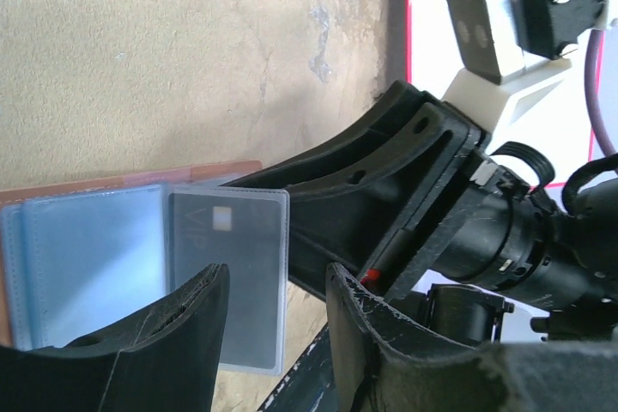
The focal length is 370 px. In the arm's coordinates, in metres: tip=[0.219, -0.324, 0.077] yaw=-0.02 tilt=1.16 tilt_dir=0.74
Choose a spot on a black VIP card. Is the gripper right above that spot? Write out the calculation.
Black VIP card: at (230, 229)
Where the gripper would land: (191, 254)
Error right in the picture ≈ 0.006 m
Error up in the picture ≈ 0.013 m
Picture right, in the arm's axes = (cos(yaw), sin(yaw)) = (cos(-0.02), sin(-0.02)) = (1.000, -0.020)
Picture up, in the arm's axes = (-sin(yaw), cos(yaw)) = (0.020, 1.000)
Move = error right × picture right + error up × picture up = 0.006 × (1.000, -0.020) + 0.013 × (0.020, 1.000) = (0.006, 0.013) m
Target = tip + move = (0.219, -0.324) + (0.006, 0.013) = (0.225, -0.311) m
Distance to move = √(0.006² + 0.013²) = 0.014 m
Lined up (within 0.02 m)? 0.014 < 0.02, so yes
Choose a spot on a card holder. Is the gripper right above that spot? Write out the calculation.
Card holder: at (84, 239)
Where the gripper would land: (191, 254)
Error right in the picture ≈ -0.041 m
Error up in the picture ≈ 0.013 m
Picture right, in the arm's axes = (cos(yaw), sin(yaw)) = (cos(-0.02), sin(-0.02)) = (1.000, -0.020)
Picture up, in the arm's axes = (-sin(yaw), cos(yaw)) = (0.020, 1.000)
Move = error right × picture right + error up × picture up = -0.041 × (1.000, -0.020) + 0.013 × (0.020, 1.000) = (-0.041, 0.014) m
Target = tip + move = (0.219, -0.324) + (-0.041, 0.014) = (0.178, -0.310) m
Distance to move = √((-0.041)² + 0.014²) = 0.043 m
Lined up (within 0.02 m)? 0.043 ≥ 0.02, so no
